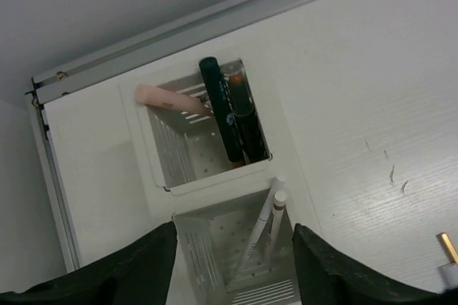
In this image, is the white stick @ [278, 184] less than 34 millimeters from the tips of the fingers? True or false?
false
